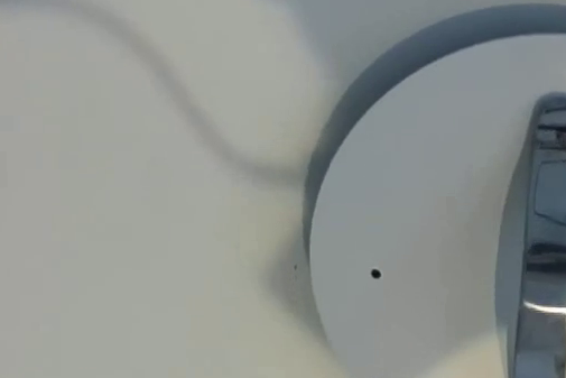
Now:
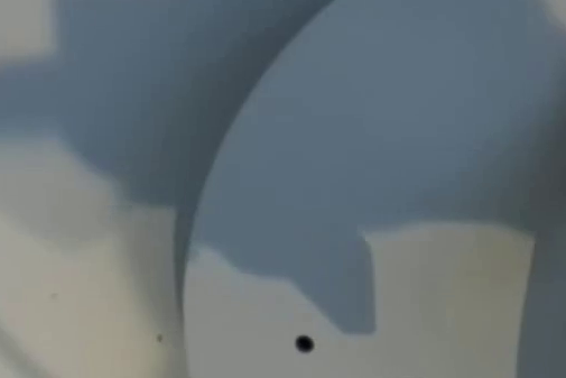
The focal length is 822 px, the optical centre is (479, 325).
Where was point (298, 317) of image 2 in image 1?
[372, 259]
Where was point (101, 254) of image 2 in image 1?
[261, 220]
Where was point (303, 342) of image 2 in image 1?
[374, 273]
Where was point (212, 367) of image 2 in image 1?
[322, 285]
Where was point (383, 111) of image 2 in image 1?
[413, 149]
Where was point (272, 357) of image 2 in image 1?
[355, 280]
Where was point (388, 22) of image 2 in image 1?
[414, 103]
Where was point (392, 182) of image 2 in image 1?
[419, 186]
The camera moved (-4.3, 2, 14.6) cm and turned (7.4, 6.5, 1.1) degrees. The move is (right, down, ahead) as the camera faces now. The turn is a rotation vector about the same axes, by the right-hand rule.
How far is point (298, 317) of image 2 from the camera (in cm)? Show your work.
Match in image 1: (372, 259)
Lens distortion: small
Without the rotation = (372, 259) rotated by (-7.4, -6.5, -1.1) degrees = (275, 368)
Disparity in y = 368 - 317 = 51 px
Pixels from centre = 368 - 325 = 43 px
Depth = (focal length * move down - pixels from centre * move ahead) / disparity = (822 * 2 - 43 * 14.6) / 51 = (1644 - 627.8) / 51 = 1016.2 / 51 = 19.9 cm
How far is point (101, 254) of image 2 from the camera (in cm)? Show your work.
Match in image 1: (261, 220)
Lens distortion: small
Without the rotation = (261, 220) rotated by (-7.4, -6.5, -1.1) degrees = (159, 330)
Disparity in y = 330 - 254 = 76 px
Pixels from centre = 330 - 325 = 5 px
Depth = (focal length * move down - pixels from centre * move ahead) / disparity = (822 * 2 - 5 * 14.6) / 76 = (1644 - 73) / 76 = 1571 / 76 = 20.7 cm
